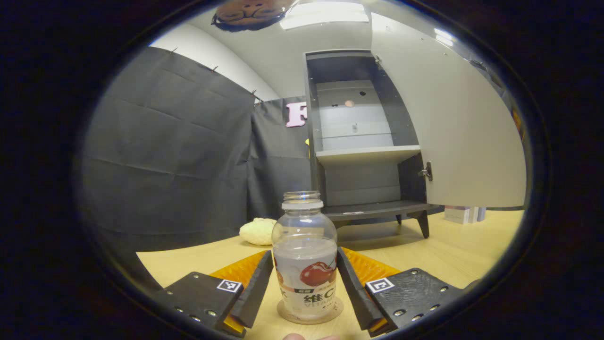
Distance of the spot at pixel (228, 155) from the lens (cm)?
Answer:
29.9 cm
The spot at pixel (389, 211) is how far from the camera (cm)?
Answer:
10.6 cm
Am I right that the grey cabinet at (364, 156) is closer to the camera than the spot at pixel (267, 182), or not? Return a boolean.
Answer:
true
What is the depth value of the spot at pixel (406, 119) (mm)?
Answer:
127 mm
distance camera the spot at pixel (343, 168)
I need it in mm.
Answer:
197 mm
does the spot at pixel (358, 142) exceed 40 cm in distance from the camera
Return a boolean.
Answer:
false
